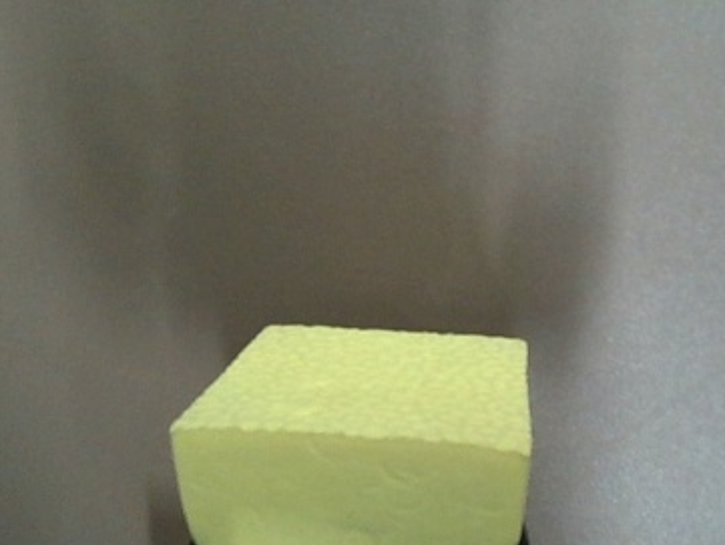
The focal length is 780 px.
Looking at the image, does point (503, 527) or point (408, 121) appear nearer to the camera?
point (503, 527)

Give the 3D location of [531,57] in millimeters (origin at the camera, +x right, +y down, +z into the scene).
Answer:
(39, -49, 176)

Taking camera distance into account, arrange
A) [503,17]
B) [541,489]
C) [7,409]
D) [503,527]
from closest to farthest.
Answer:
[503,527] < [503,17] < [541,489] < [7,409]

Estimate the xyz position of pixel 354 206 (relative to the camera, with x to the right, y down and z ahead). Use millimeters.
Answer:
(-2, -16, 191)

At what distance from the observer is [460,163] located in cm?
18.4

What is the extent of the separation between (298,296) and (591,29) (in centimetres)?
9.5

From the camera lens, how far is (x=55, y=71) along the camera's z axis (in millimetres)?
200

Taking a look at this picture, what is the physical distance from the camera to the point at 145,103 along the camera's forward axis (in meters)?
0.20

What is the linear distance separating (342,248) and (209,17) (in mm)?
63

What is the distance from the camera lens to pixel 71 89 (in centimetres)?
20.0

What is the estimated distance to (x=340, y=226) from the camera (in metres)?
0.19

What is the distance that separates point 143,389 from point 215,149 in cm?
6.8

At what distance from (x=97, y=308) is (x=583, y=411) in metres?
0.13

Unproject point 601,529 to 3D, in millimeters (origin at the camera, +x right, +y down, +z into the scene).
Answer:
(62, 67, 196)

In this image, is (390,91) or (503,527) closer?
(503,527)

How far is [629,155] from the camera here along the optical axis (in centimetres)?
17.6

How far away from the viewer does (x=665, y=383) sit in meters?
0.18

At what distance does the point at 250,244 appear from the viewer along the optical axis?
7.83 inches

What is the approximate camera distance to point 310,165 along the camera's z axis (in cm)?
19.2

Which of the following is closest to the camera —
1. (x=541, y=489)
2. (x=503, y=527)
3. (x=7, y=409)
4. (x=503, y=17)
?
(x=503, y=527)

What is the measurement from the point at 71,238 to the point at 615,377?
0.14 meters

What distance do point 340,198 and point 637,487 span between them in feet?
0.34

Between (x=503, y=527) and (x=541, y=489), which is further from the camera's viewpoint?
(x=541, y=489)
